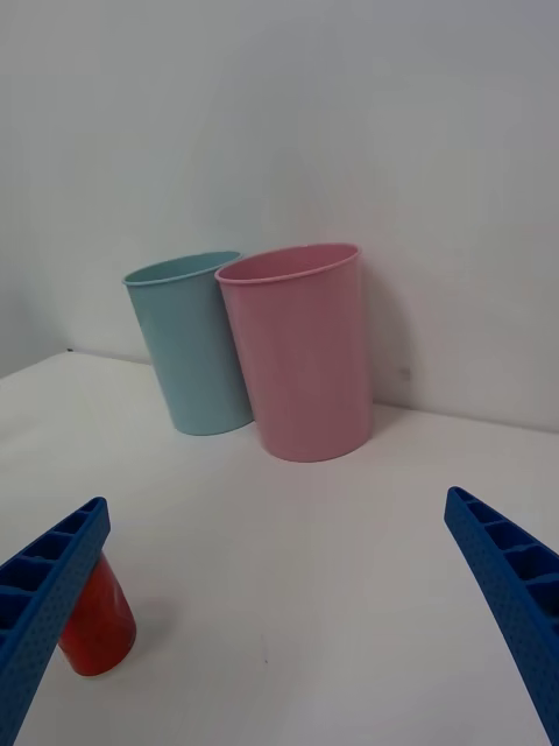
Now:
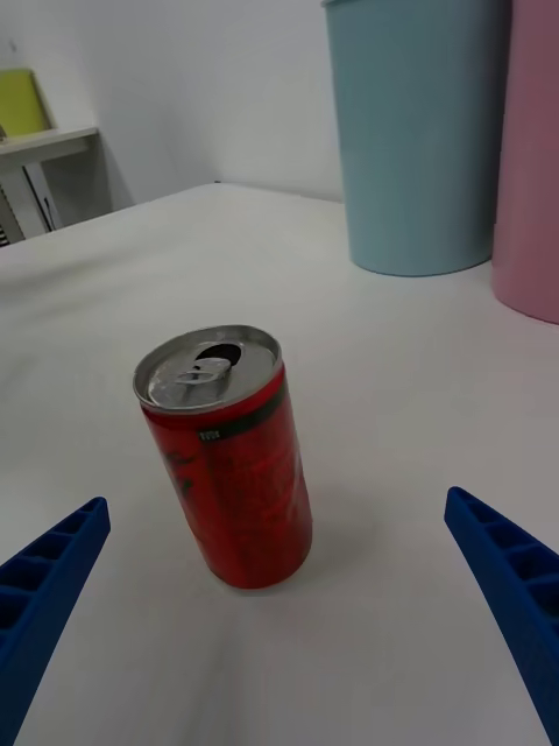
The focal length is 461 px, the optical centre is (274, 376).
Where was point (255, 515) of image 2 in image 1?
[94, 626]
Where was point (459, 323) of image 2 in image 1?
[237, 470]
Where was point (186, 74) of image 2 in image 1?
[34, 270]
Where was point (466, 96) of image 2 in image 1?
[217, 333]
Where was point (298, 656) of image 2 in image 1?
[128, 702]
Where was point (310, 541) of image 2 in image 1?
[135, 636]
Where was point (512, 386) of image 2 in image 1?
[259, 511]
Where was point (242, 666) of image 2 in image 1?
[96, 718]
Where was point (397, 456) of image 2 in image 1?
[190, 572]
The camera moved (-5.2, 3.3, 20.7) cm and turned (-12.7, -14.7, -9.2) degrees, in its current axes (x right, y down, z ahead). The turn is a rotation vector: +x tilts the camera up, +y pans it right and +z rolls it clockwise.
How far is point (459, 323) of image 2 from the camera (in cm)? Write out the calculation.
In image 1: (237, 470)
Lens distortion: small
With the camera's turn undone = (237, 470) rotated by (12.7, 14.7, 9.2) degrees = (349, 369)
Shift in x = 349 - 459 = -110 px
Pixels from centre = 349 - 274 = 75 px
Depth = (focal length * move right - pixels from centre * move ahead) / shift = (461 * (-5.2) - 75 * 20.7) / (-110) = (-2397.2 - 1552.5) / (-110) = -3949.7 / (-110) = 35.9 cm
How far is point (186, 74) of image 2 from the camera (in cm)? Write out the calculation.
In image 1: (34, 270)
Lens distortion: too large to triangulate
Estimated depth ~ 90.2 cm
